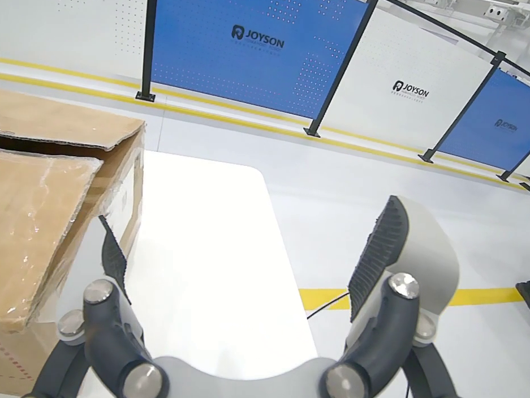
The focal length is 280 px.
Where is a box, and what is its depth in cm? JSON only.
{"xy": [5, 177], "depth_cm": 18.3}
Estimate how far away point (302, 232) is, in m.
1.42
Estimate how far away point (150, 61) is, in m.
1.93
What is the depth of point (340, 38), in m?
2.01
